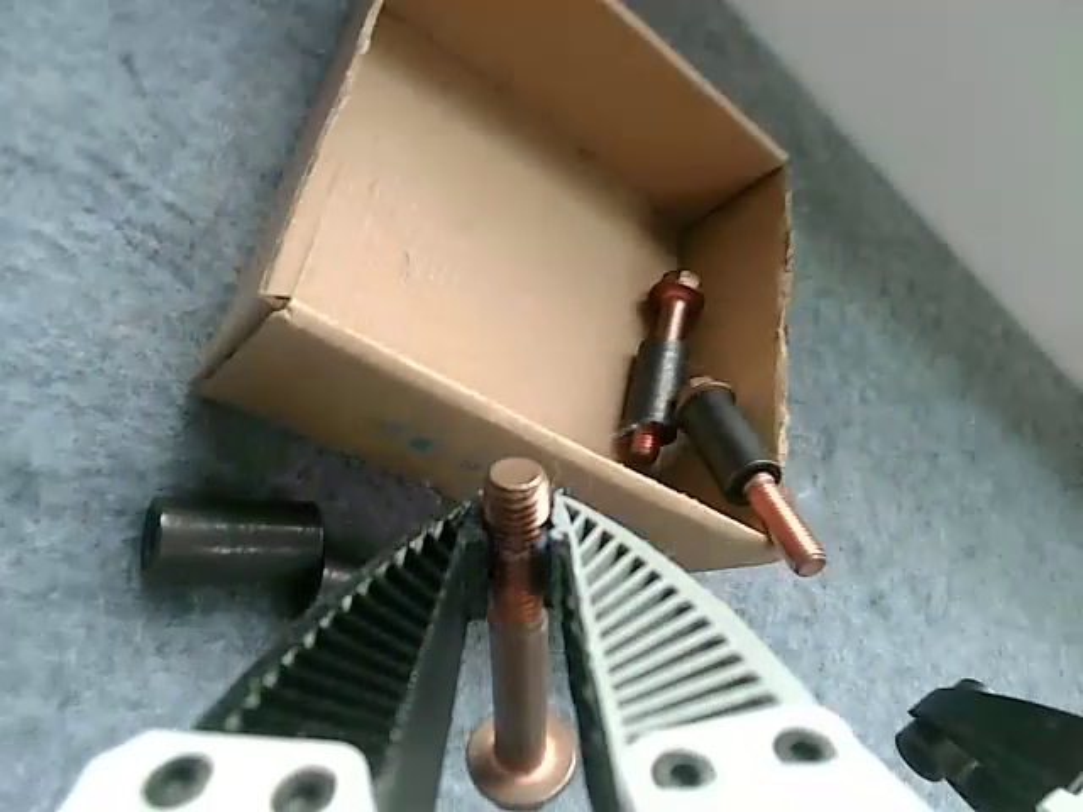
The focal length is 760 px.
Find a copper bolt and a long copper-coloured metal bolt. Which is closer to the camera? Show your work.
Copper bolt: at (772, 508), depth ≈ 20.6 cm
Long copper-coloured metal bolt: at (674, 300), depth ≈ 27.3 cm
Depths: 20.6 < 27.3
Answer: copper bolt
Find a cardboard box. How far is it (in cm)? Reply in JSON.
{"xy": [510, 164], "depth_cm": 25.5}
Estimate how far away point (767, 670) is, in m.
0.089
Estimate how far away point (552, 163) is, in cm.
26.8
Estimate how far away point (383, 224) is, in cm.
21.8
